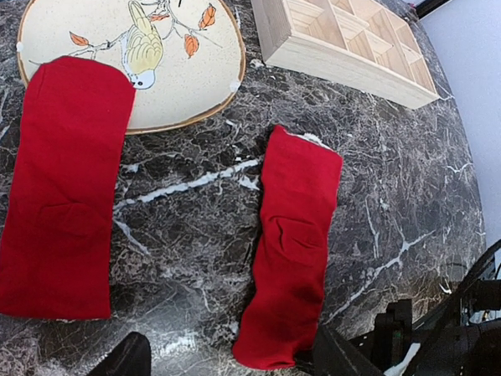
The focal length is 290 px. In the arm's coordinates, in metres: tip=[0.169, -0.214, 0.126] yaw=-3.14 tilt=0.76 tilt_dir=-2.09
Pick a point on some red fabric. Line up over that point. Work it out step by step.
Red fabric: pixel (54, 244)
Where the gripper would land: (160, 298)
Offset right in the image ≈ -0.075 m
Offset up in the image ≈ 0.036 m
Image right, in the arm's axes = (cos(yaw), sin(yaw)) = (cos(-3.14), sin(-3.14)) = (-1.000, -0.002)
Image up, in the arm's axes = (-sin(yaw), cos(yaw)) = (0.002, -1.000)
Move = offset right · image right + offset up · image up = -0.075 · (-1.000, -0.002) + 0.036 · (0.002, -1.000) = (0.075, -0.036) m
Goal = tip + move = (0.169, -0.214) + (0.075, -0.036) = (0.244, -0.250) m
Length of the move = √(0.075² + (-0.036)²) = 0.083 m
Lined up already (within 0.02 m)? 0.083 ≥ 0.02, so no
